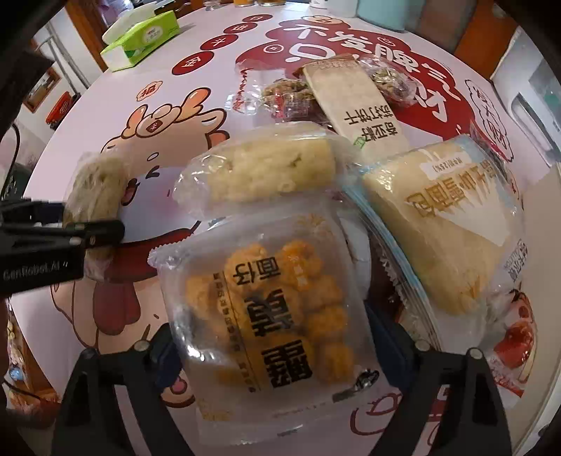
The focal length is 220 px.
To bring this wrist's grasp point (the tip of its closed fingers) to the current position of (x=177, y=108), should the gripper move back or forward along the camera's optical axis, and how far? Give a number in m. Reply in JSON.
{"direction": "forward", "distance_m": 0.027}

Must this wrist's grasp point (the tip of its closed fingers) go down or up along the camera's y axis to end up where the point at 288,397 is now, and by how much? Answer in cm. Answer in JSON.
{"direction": "down", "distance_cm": 2.6}

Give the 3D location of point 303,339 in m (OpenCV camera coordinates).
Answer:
(0.008, 0.037, 0.075)

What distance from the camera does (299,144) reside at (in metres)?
0.087

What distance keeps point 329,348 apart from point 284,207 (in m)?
0.064

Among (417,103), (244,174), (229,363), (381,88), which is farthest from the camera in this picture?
(417,103)

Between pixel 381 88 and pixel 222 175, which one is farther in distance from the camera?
pixel 381 88

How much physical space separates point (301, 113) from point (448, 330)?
156 mm

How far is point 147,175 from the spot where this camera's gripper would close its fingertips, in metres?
0.137

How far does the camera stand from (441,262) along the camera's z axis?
0.079 metres

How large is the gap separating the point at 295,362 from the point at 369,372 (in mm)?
34

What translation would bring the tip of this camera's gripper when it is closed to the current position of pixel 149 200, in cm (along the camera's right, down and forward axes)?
(-9.7, -6.7, 0.4)

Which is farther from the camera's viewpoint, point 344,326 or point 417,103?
point 417,103

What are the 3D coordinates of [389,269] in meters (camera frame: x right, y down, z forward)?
(0.055, 0.014, 0.098)

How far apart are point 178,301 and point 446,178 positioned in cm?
15.0

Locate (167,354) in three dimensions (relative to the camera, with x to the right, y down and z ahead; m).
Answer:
(-0.045, 0.045, 0.068)

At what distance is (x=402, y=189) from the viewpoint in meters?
0.091

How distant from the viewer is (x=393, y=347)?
69 mm

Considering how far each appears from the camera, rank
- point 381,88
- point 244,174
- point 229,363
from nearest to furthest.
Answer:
point 229,363 < point 244,174 < point 381,88

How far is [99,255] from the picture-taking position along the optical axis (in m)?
0.108

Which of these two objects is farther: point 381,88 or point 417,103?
point 417,103

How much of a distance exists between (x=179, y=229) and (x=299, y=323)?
9.6 cm

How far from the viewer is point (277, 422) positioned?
2.69 inches

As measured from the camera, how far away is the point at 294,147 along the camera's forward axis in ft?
0.286

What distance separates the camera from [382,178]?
0.313ft

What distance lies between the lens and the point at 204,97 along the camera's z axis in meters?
0.157
